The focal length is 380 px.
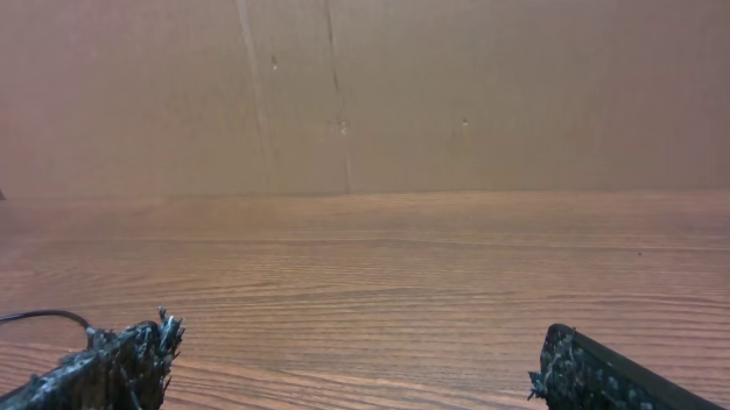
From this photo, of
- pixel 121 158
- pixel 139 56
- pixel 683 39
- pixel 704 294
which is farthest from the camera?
pixel 121 158

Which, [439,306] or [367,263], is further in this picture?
[367,263]

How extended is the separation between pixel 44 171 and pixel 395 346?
867 mm

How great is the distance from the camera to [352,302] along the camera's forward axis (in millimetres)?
398

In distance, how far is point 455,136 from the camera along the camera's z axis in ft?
1.934

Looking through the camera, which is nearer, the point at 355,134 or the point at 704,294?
the point at 704,294

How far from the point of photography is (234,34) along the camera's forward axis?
1.948 feet

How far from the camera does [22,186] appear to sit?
82.3 centimetres

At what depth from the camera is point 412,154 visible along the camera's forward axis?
61.5 centimetres

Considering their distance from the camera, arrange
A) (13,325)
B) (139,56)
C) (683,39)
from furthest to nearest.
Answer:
(139,56) → (683,39) → (13,325)

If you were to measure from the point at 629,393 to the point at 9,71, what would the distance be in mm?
1009

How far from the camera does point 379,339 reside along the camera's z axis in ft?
1.137

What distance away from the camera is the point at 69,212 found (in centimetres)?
72.7

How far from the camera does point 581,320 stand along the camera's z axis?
0.341m

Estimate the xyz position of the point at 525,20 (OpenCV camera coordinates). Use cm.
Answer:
(21.6, -24.9, 50.8)

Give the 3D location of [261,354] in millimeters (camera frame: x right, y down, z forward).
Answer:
(-95, 138, 345)

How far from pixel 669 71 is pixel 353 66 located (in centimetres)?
42.8

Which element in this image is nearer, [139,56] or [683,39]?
[683,39]

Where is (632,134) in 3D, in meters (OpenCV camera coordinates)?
(0.380, -0.100, 0.537)

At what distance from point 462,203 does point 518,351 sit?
0.291 metres

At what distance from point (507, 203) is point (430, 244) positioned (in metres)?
0.159

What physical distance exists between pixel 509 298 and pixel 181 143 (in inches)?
24.22

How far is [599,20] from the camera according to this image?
49.1 centimetres
